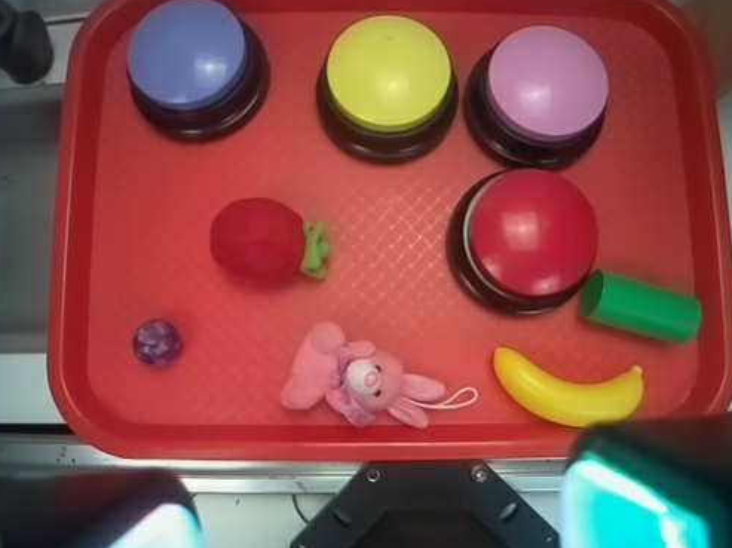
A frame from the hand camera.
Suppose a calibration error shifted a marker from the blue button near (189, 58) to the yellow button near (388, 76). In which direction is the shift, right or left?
right

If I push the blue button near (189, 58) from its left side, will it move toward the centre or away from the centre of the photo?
toward the centre

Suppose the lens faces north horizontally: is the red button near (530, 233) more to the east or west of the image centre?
east

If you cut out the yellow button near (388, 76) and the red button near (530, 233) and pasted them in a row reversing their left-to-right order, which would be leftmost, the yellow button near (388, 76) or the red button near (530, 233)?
the red button

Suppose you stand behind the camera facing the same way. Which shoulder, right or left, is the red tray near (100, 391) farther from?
right

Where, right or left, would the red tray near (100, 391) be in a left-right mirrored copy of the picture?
right

